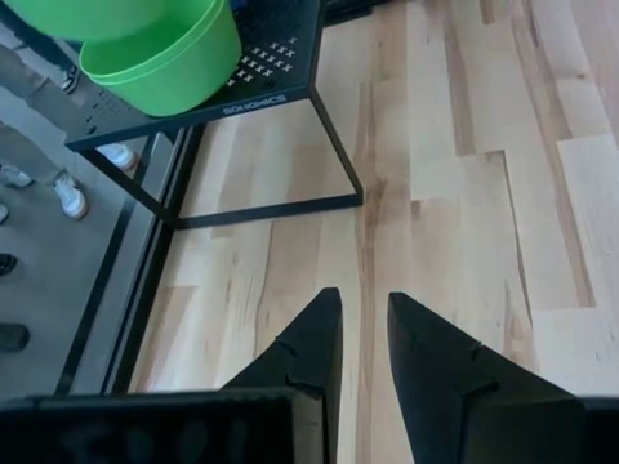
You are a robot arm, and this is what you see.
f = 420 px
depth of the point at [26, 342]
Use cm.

The range from the camera to the point at [26, 342] is 174.1 cm.

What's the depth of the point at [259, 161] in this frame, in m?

From the viewpoint of this photo, the point at [259, 161] is 0.491 m away.

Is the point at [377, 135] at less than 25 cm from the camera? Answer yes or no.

no

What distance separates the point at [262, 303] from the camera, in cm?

From the viewpoint of this photo, the point at [262, 303] is 39.6 cm away.

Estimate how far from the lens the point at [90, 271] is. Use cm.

The camera is separated from the point at [90, 271] by 180.8 cm.

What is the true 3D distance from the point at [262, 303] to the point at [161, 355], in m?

In the real scene, the point at [262, 303] and the point at [161, 355] are separated by 0.113 m, point to point.

